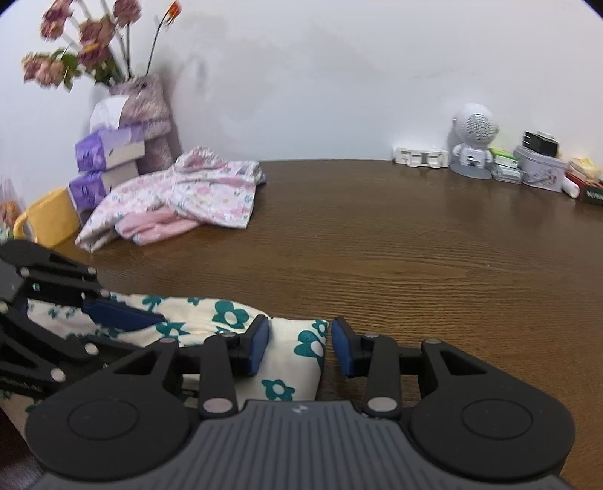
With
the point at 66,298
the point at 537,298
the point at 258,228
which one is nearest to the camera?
the point at 66,298

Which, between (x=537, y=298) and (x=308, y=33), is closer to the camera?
(x=537, y=298)

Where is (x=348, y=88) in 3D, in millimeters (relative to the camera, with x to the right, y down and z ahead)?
(90, -316, 461)

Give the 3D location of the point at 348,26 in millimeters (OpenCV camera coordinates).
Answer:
(87, -424, 388)

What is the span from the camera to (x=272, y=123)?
1.754 feet

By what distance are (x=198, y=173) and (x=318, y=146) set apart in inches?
11.04

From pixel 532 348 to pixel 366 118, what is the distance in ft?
1.570

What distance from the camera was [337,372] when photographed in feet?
0.475

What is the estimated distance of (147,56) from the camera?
47.6 cm

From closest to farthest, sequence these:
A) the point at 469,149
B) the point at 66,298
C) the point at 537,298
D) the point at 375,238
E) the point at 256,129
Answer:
the point at 66,298, the point at 537,298, the point at 375,238, the point at 469,149, the point at 256,129

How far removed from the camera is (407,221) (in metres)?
0.296

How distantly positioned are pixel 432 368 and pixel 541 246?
0.943ft

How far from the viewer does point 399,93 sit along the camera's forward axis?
441mm

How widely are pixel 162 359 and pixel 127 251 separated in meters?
0.280

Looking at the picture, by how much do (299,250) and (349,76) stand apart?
389 millimetres

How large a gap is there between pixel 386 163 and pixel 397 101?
4.88 inches

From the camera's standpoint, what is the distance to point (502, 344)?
0.481ft

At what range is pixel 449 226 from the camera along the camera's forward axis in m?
0.280

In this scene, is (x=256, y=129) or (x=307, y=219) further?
(x=256, y=129)

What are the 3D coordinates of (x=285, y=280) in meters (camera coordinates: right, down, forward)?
(-0.013, 0.021, 0.228)

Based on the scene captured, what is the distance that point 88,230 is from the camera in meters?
0.289

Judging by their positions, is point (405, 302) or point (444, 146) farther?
point (444, 146)

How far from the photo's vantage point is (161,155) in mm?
549
